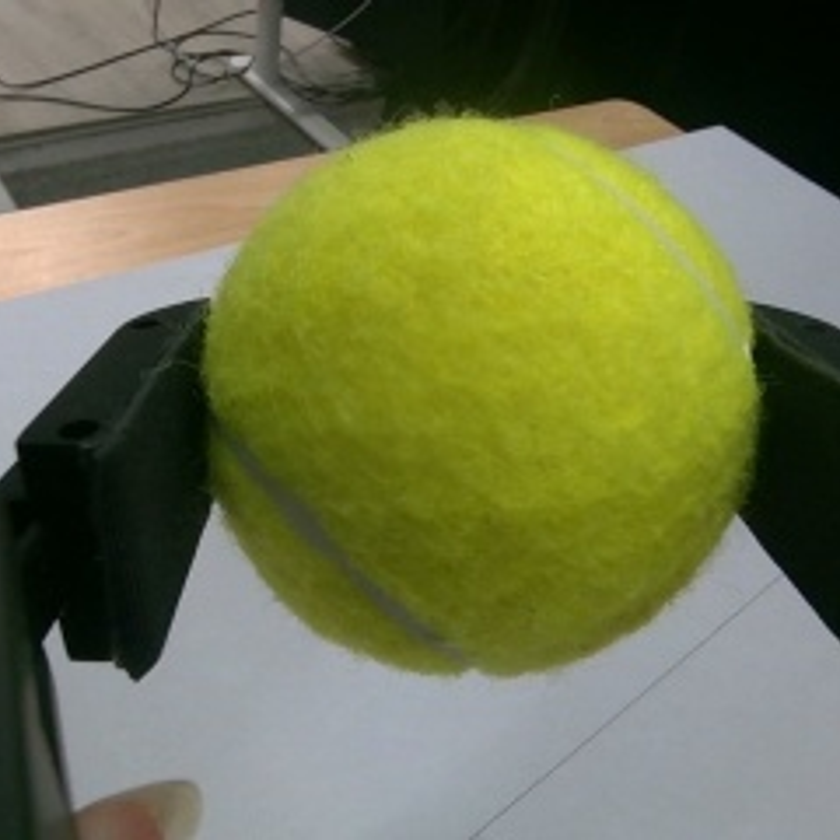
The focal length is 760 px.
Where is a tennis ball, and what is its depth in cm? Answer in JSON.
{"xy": [477, 376], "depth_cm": 7.7}
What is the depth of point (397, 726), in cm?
24.4
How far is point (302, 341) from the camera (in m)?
0.083
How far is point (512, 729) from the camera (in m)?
0.252
